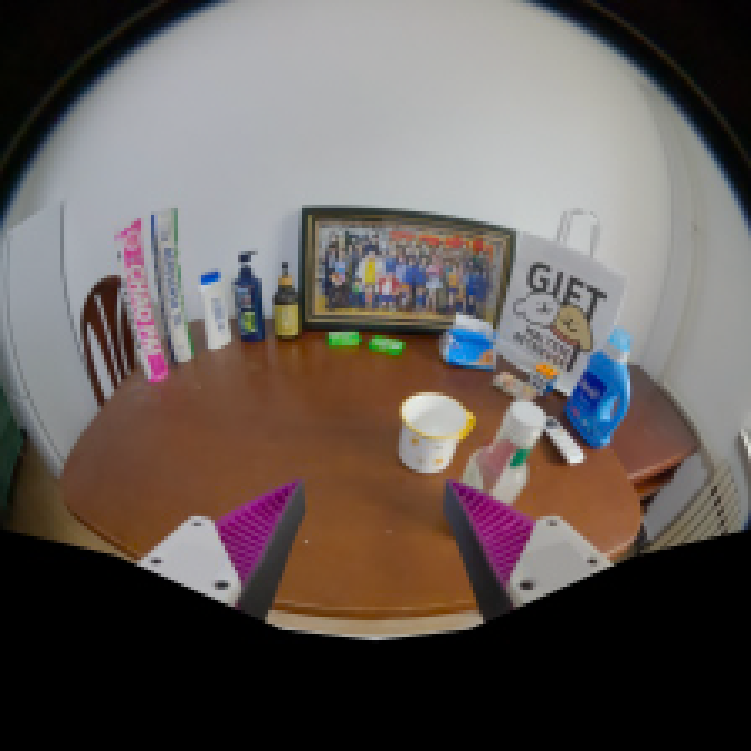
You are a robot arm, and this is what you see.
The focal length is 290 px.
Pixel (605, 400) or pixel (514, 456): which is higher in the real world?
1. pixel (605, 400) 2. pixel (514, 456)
2.
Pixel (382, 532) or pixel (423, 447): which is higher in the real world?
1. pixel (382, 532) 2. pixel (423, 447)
2.
